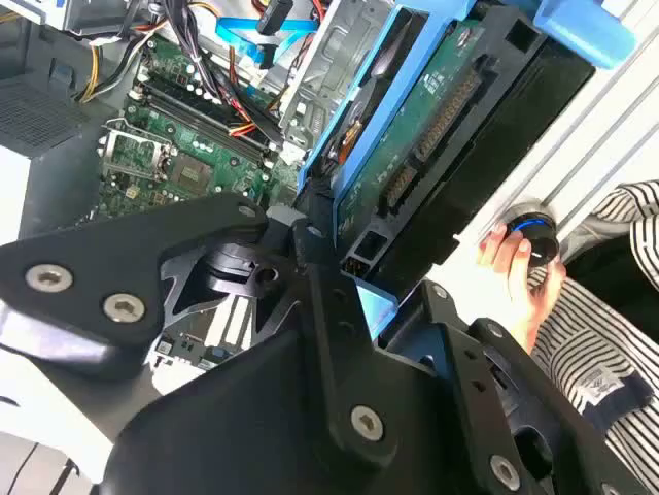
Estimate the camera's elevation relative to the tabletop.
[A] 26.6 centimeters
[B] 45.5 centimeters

[B]

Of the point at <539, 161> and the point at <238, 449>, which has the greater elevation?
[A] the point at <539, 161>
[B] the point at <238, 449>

[B]

